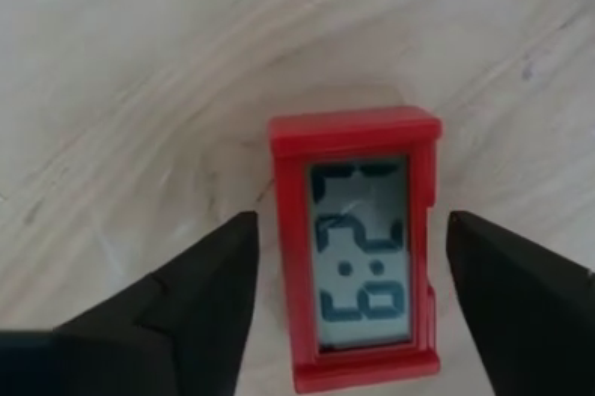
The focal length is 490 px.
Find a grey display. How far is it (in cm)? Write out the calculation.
Location: (356, 188)
Endpoints: (311, 254), (406, 252)
Apparent size = sqrt((406 - 311)^2 + (254 - 252)^2) = 95 px
Real size: about 2.0 cm
Depth = focal length * real size / apparent size = 490 * 2.0 / 95 = 10.3 cm
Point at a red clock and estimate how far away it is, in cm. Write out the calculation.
Location: (353, 154)
Endpoints: (283, 255), (425, 241)
Apparent size = sqrt((425 - 283)^2 + (255 - 241)^2) = 143 px
Real size: about 2.9 cm
Depth = focal length * real size / apparent size = 490 * 2.9 / 143 = 9.9 cm
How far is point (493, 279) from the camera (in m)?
0.09
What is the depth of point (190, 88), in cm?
10.5
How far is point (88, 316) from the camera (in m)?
0.06
